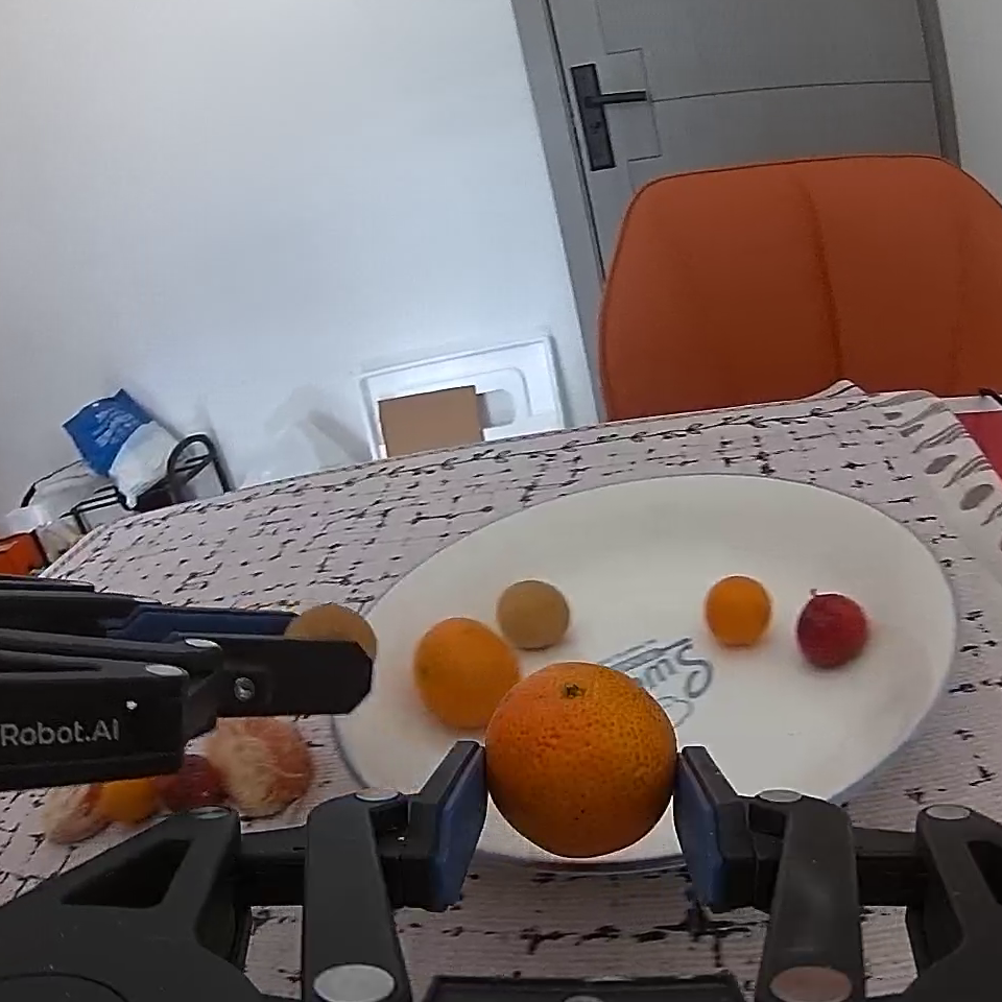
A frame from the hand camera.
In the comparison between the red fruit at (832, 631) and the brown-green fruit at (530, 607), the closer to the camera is the red fruit.
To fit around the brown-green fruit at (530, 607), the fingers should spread 0.027 m.
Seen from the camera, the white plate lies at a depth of 0.323 m.
